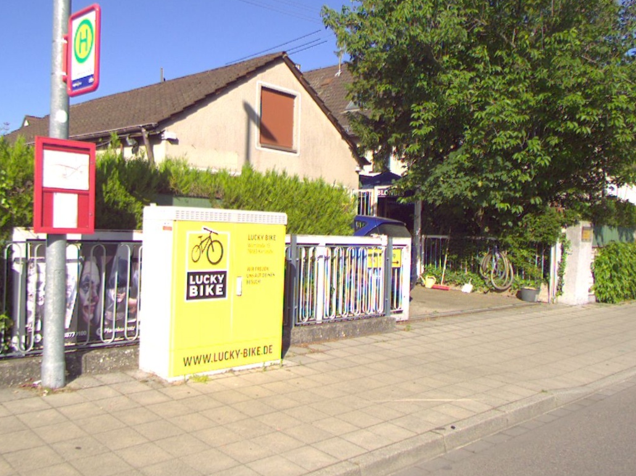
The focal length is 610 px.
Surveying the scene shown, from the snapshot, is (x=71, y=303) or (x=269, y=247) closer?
(x=71, y=303)

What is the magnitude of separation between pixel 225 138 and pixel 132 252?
24.1 feet

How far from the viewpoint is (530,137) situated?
11.7m

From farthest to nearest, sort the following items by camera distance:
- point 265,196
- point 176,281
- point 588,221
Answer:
point 588,221 → point 265,196 → point 176,281

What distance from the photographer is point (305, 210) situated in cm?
784

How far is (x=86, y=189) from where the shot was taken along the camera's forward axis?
5.53 meters

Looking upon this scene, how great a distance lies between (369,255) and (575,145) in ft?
19.9

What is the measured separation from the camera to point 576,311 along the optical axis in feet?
39.2

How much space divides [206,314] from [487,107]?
7.62 metres

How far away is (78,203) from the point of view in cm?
488

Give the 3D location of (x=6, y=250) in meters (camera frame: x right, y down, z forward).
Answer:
(-2.70, 0.11, 5.03)

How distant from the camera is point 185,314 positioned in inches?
211

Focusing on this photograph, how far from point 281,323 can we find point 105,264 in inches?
80.1

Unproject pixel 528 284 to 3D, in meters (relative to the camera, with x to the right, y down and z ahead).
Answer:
(4.38, 0.94, 13.58)

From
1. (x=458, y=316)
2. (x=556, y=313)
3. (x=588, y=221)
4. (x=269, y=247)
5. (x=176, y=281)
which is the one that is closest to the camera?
(x=176, y=281)

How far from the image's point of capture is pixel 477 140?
42.4 ft

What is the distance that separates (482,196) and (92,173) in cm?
883

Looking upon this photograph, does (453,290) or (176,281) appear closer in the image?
(176,281)

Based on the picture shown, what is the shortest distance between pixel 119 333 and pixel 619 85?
9.31m

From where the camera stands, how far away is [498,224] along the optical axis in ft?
47.2

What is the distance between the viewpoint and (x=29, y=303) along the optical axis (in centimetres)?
518

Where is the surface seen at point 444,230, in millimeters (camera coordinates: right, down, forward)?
(3001, -171, 15358)
